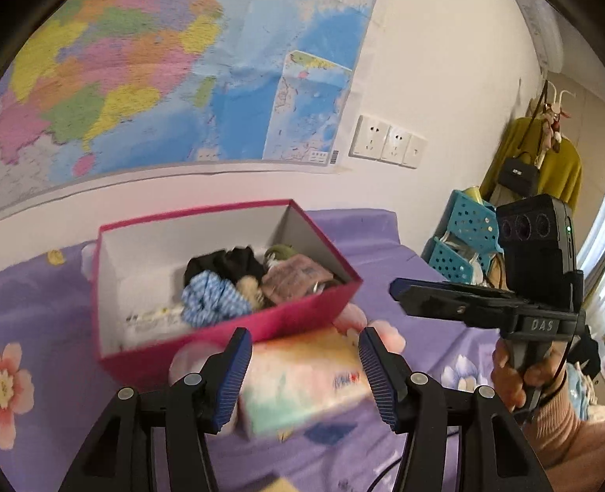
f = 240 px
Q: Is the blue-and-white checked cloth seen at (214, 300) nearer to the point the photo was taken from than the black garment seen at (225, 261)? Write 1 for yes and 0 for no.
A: 1
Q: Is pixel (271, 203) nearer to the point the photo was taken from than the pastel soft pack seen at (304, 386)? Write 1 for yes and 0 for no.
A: 0
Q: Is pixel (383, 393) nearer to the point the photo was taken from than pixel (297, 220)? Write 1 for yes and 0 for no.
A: 1
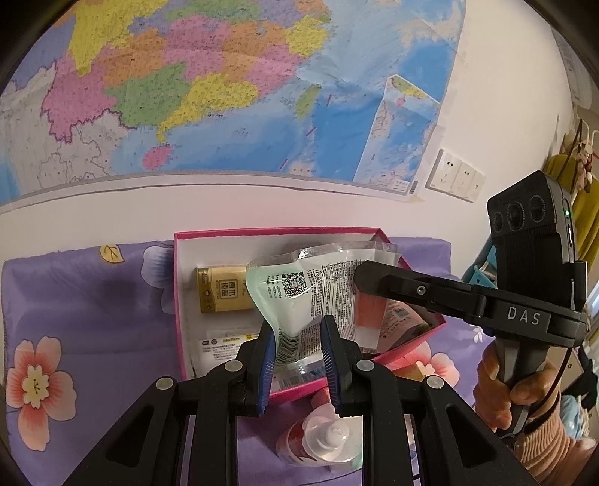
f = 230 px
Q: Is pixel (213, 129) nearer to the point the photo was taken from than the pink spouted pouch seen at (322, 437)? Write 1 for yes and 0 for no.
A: 0
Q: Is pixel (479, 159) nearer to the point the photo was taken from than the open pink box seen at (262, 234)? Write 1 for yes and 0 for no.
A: 0
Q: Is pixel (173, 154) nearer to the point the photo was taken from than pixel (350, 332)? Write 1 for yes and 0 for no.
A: 0
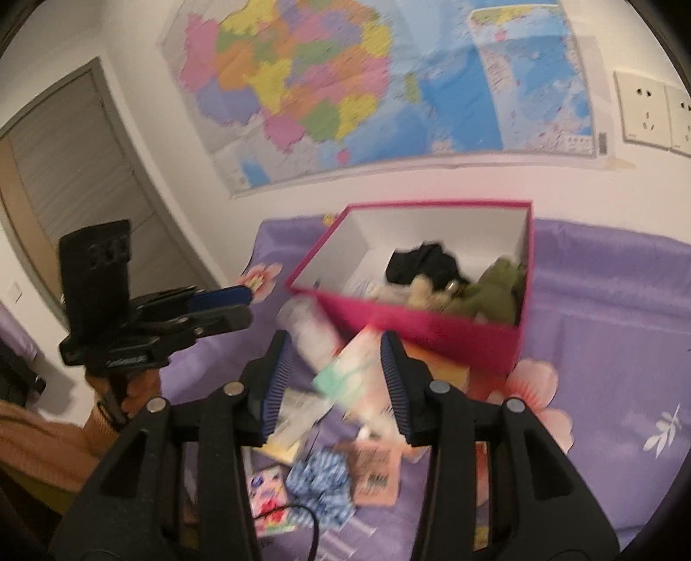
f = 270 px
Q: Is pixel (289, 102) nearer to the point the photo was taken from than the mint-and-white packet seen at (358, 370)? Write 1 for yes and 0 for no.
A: 0
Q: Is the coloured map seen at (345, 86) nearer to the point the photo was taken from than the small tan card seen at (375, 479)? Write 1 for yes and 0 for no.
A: 0
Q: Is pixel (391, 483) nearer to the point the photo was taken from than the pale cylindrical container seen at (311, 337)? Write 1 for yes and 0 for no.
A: 1
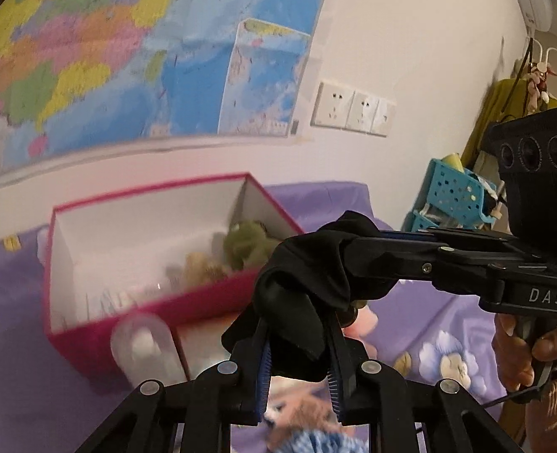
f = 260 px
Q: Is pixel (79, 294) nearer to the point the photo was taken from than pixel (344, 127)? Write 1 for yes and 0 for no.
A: 1
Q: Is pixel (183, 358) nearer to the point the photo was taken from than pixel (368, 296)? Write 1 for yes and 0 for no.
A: 0
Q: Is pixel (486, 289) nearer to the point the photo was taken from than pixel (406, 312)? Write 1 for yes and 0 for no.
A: 1
